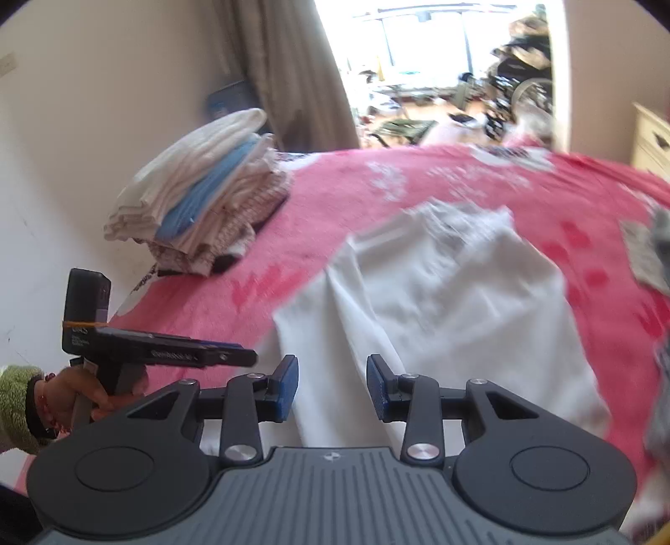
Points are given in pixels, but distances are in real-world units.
<question>Estimate the distance that separates point (x=243, y=406) and point (x=309, y=105). A rough figure will do.</question>
<answer>1807 millimeters</answer>
<question>So how far away from us is point (x=192, y=173) in this picture? A rough figure will do.</question>
<answer>459 millimeters</answer>
<question>Please report how much more distance separates the camera from point (x=225, y=113) than from point (x=461, y=396). A rough figure will do.</question>
<answer>1343 millimeters</answer>
<question>distance between point (x=225, y=113) and point (x=457, y=137)? A rough figure will do.</question>
<answer>1579 millimeters</answer>
